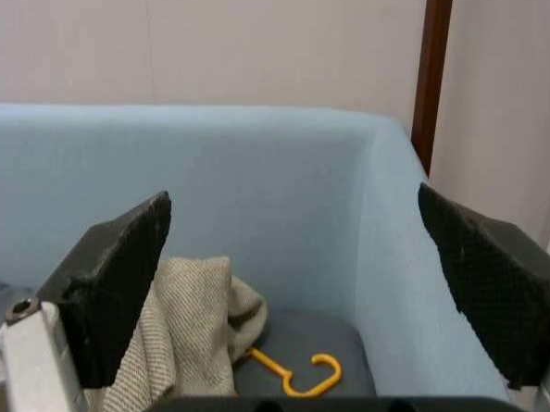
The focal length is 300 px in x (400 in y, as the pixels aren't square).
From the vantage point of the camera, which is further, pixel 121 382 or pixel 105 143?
pixel 105 143

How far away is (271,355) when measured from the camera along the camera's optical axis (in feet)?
2.01

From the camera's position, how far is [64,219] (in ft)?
2.63

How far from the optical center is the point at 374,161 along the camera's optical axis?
0.66m

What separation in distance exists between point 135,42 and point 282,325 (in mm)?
697

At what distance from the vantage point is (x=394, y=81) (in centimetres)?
77.7

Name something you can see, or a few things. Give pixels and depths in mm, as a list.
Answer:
- garment (184, 335): 468 mm

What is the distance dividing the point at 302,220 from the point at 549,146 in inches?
24.65

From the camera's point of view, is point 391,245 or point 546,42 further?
point 546,42

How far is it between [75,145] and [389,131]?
0.78 metres

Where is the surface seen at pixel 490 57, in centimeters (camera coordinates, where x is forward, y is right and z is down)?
(71.1, 50.9, -26.3)

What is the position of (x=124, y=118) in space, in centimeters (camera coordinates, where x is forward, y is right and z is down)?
(75.6, -38.5, -16.9)

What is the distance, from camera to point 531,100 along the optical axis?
726mm

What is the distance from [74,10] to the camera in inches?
32.35

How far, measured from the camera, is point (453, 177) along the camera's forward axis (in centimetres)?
77.6

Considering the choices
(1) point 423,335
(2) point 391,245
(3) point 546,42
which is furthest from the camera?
(3) point 546,42

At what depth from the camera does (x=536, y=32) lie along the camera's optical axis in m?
0.69

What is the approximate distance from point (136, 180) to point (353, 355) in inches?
23.77
